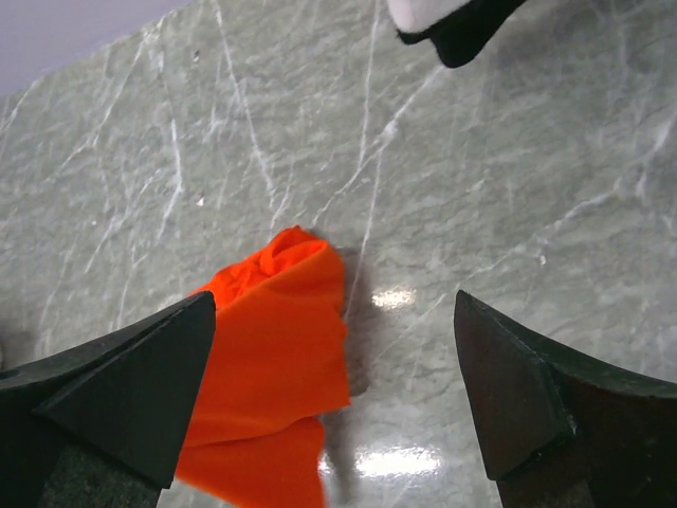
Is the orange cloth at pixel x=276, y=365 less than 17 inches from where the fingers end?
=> Yes.
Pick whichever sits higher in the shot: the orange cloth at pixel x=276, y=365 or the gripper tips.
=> The gripper tips.
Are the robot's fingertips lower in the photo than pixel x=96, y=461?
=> No.
